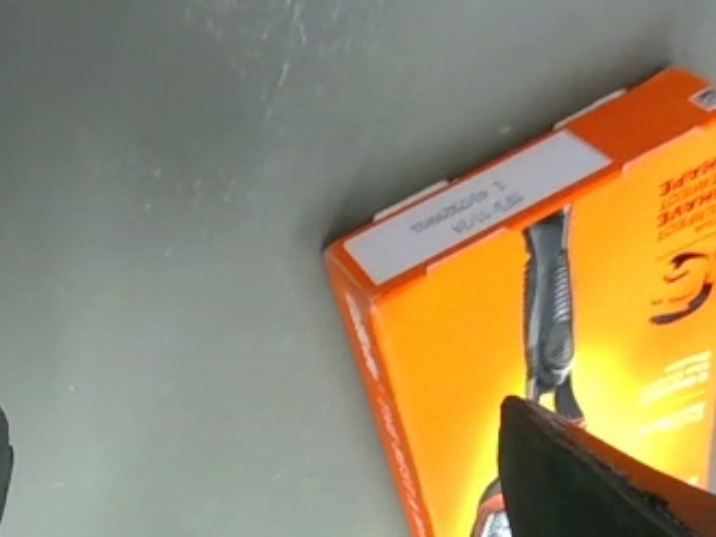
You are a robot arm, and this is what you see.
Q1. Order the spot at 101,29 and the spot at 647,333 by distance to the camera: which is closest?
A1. The closer one is the spot at 101,29.

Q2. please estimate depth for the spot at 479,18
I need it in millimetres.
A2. Close to 185 millimeters.

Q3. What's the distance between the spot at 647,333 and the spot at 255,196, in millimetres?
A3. Roughly 118 millimeters in a straight line.

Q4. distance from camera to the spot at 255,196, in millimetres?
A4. 182 millimeters from the camera.

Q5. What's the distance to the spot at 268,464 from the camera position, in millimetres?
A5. Approximately 231 millimeters.

